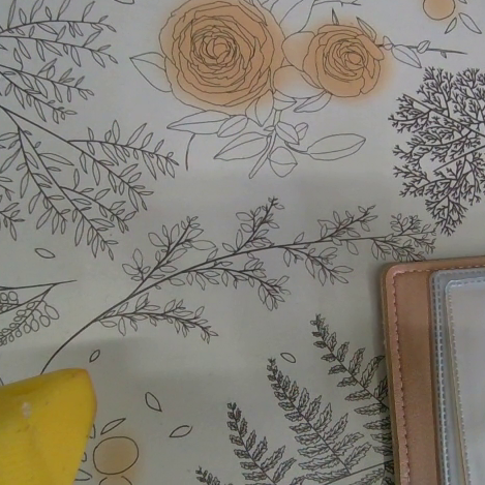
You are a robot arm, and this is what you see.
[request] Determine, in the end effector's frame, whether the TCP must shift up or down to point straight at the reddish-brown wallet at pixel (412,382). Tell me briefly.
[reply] It's down in the gripper's frame.
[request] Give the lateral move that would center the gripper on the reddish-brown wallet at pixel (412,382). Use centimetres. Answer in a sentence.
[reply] Compared with the fingertips, the reddish-brown wallet at pixel (412,382) sits off to the side by 3.8 cm right.
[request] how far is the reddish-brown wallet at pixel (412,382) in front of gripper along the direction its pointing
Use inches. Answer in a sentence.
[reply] Along the gripper's pointing direction, the reddish-brown wallet at pixel (412,382) lies ahead of the fingertips by 1.0 in.
